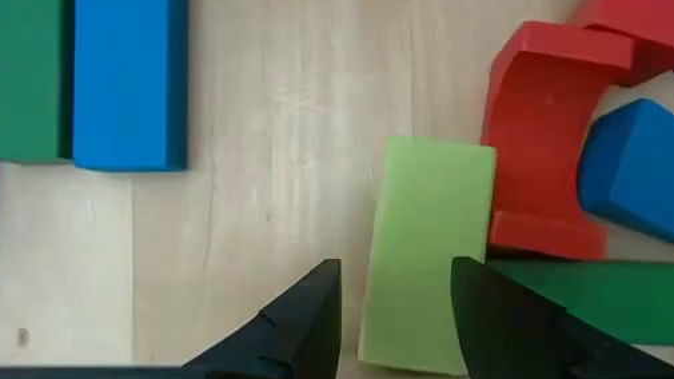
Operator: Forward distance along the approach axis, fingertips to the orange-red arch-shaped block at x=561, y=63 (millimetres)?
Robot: 27 mm
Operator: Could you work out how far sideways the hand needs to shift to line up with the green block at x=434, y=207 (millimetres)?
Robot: right 11 mm
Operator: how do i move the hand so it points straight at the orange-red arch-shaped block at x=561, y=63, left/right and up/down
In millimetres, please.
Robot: right 46 mm; up 53 mm
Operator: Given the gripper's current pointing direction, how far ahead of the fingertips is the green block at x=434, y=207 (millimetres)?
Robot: 11 mm
